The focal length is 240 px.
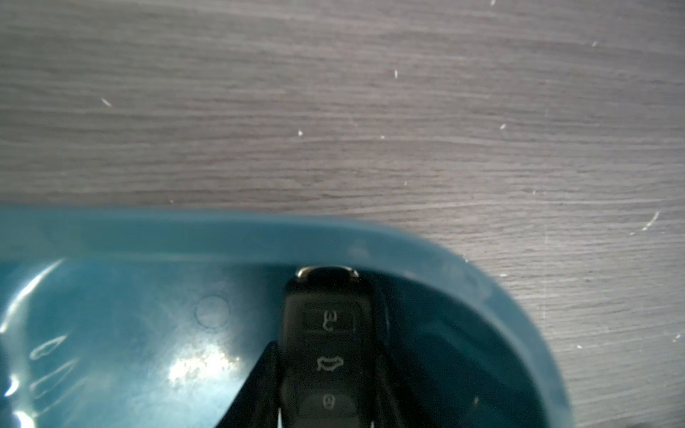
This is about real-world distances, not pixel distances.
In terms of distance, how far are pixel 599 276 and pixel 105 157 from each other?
0.22 meters

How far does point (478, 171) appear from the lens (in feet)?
0.35

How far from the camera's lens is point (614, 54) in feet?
0.37

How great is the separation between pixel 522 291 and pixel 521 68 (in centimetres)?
9.4

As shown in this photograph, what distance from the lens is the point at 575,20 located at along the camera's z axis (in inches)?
4.18

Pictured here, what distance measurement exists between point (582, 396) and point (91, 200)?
0.24m

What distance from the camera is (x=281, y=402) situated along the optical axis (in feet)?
0.24

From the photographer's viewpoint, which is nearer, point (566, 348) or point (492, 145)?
point (492, 145)

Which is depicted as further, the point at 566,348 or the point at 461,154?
the point at 566,348

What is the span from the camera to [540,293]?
121 millimetres

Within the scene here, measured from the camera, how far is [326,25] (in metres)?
0.09

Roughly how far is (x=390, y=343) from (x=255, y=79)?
115mm

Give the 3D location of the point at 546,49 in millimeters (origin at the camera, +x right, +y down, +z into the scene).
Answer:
(86, -65, 105)

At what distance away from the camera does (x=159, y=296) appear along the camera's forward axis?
0.293ft

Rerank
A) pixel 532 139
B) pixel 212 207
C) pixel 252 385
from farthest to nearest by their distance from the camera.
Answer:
1. pixel 532 139
2. pixel 212 207
3. pixel 252 385

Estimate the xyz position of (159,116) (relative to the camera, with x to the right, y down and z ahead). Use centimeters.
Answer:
(-6.4, -3.2, 8.2)

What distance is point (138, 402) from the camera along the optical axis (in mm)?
94

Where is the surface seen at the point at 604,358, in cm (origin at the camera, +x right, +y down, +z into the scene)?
(14.0, 7.2, 13.4)

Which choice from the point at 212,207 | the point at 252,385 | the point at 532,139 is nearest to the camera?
the point at 252,385

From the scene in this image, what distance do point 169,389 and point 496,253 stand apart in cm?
15.1

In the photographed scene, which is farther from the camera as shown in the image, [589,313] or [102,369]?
[589,313]

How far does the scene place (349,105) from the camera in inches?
3.66

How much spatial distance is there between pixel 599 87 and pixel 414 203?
0.321 feet
